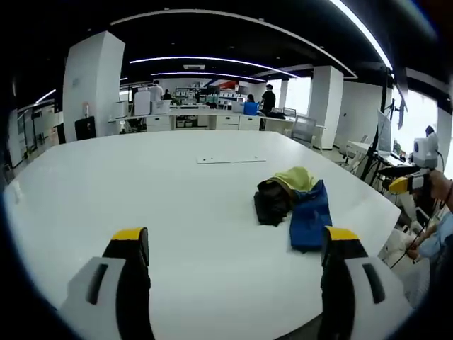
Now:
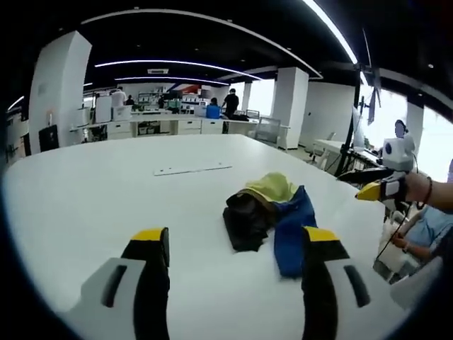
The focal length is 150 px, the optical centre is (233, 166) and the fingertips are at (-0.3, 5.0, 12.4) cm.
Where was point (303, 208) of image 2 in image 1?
[319, 199]
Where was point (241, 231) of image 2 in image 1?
[266, 209]
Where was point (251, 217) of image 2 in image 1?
[275, 199]
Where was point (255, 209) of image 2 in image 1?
[279, 193]
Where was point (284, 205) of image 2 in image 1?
[303, 194]
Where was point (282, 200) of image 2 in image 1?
[302, 189]
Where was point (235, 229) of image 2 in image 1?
[262, 206]
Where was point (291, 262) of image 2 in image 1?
[302, 241]
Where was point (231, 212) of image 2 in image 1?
[261, 193]
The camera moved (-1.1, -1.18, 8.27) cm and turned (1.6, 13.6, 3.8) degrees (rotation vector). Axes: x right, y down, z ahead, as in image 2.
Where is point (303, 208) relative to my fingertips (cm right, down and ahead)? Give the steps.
Same point in image 1: (319, 199)
Lens distortion: too large to triangulate
Depth ≈ 30.5 cm
Right of the camera ≈ 15.9 cm
Down from the camera ≈ 9.5 cm
From the fingertips = (right, down, depth) - fingertips = (15.9, 9.5, 30.5) - (-0.3, 5.0, 12.4) = (16.2, 4.5, 18.1) cm
If I closed now, would that point be between the fingertips? no
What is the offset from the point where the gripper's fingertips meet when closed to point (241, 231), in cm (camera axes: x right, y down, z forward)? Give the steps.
Same point in image 1: (266, 209)
Lens distortion: too large to triangulate
Depth ≈ 25.6 cm
Right of the camera ≈ 1.5 cm
Down from the camera ≈ 11.9 cm
From the fingertips = (right, down, depth) - fingertips = (1.5, 11.9, 25.6) - (-0.3, 5.0, 12.4) = (1.8, 6.9, 13.2) cm
If I closed now, would that point be between the fingertips? no
